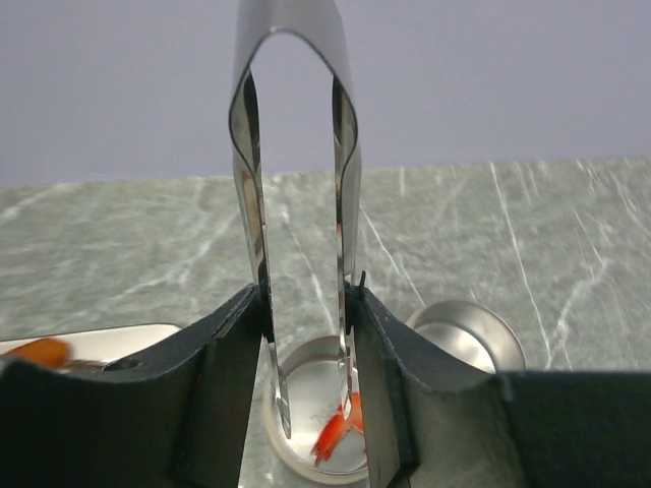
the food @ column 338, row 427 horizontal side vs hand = Right.
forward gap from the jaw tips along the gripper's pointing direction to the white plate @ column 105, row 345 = 7.1 centimetres.
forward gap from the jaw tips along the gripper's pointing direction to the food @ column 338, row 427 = 1.4 centimetres.
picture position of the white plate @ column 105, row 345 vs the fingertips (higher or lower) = Lower.
